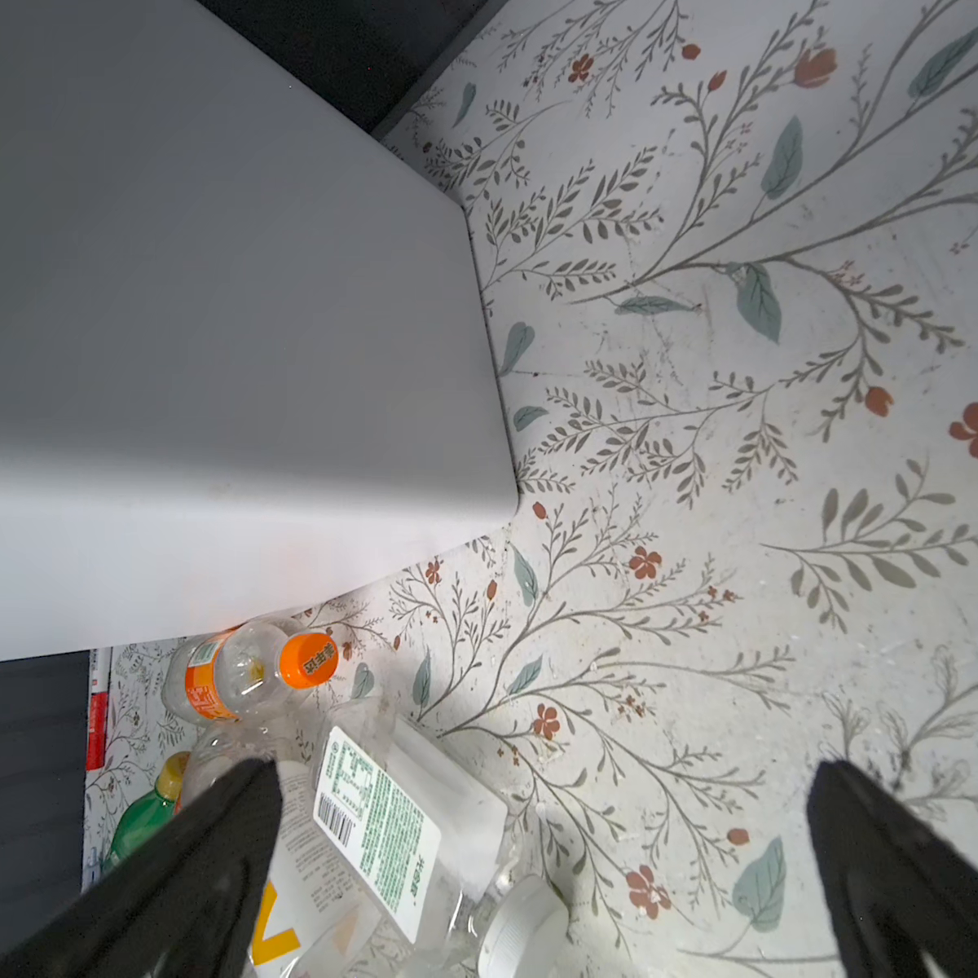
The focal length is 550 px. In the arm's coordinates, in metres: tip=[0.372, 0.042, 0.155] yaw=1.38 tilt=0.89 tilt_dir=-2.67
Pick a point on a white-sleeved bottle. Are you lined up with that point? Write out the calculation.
White-sleeved bottle: at (407, 812)
Where the gripper would land if lowered straight down: (768, 681)
Gap right in the image ≈ -0.161 m
Gap up in the image ≈ -0.065 m
Image right, in the arm's axes = (cos(yaw), sin(yaw)) = (cos(1.38), sin(1.38)) = (0.190, 0.982)
Image up, in the arm's axes = (-sin(yaw), cos(yaw)) = (-0.982, 0.190)
Move = gap right × image right + gap up × image up = -0.161 × (0.190, 0.982) + (-0.065) × (-0.982, 0.190) = (0.033, -0.170) m
New position = tip + move = (0.372, 0.042) + (0.033, -0.170) = (0.405, -0.128) m
Length of the move = √(0.033² + (-0.170)²) = 0.173 m
Lined up (within 0.02 m)? 0.173 ≥ 0.02, so no
